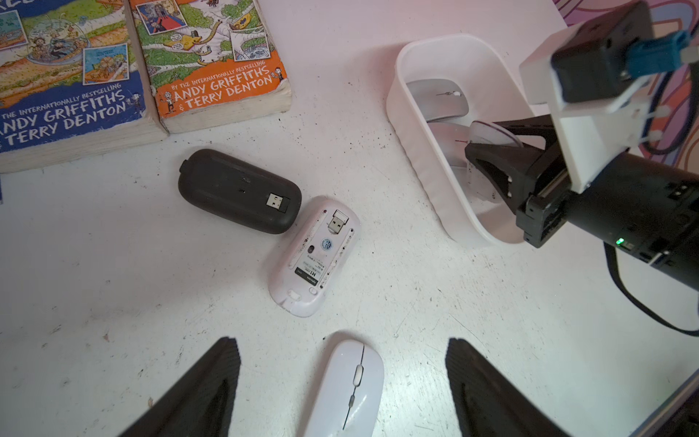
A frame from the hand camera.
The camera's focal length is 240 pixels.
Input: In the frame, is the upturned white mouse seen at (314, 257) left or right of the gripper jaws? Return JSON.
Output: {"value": "left"}
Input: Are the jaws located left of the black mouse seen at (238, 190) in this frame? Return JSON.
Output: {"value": false}
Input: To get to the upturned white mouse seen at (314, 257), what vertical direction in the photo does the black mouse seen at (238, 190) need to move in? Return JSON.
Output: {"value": "down"}
